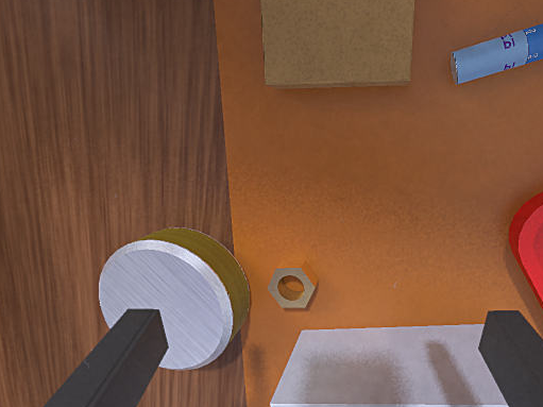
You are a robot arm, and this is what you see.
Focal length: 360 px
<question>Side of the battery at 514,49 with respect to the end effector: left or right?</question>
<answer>right</answer>
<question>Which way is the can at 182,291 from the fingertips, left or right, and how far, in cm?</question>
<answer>left: 8.0</answer>
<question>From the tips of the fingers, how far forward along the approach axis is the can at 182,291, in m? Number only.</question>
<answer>0.084</answer>
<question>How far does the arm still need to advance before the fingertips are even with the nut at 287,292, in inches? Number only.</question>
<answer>4.0</answer>
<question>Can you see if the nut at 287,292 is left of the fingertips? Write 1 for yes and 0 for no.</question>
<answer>1</answer>
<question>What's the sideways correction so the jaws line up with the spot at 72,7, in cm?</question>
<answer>left: 13.9</answer>
